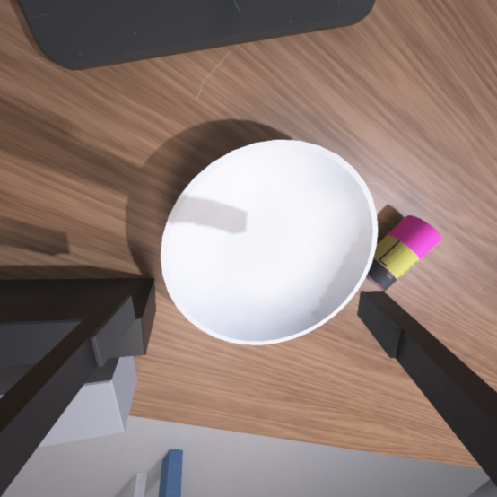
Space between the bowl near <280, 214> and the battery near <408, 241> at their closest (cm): 0.8 centimetres
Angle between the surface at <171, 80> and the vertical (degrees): 90°
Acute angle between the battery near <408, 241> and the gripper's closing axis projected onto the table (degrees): 47°
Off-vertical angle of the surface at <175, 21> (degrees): 90°
